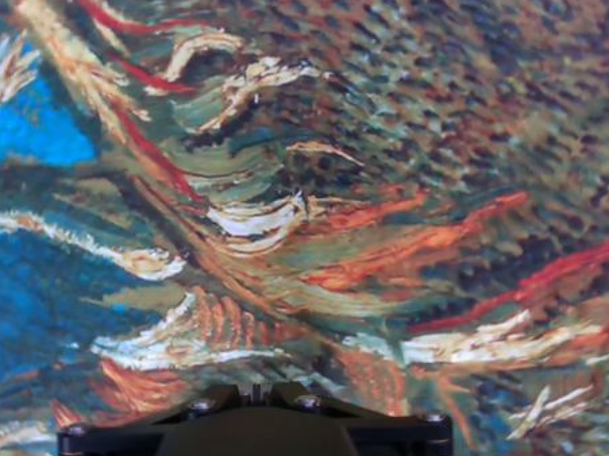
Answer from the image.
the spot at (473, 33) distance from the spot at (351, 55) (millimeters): 55
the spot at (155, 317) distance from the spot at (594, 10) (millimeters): 244
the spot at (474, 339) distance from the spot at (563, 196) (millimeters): 79
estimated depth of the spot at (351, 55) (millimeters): 274
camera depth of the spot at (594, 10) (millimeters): 286
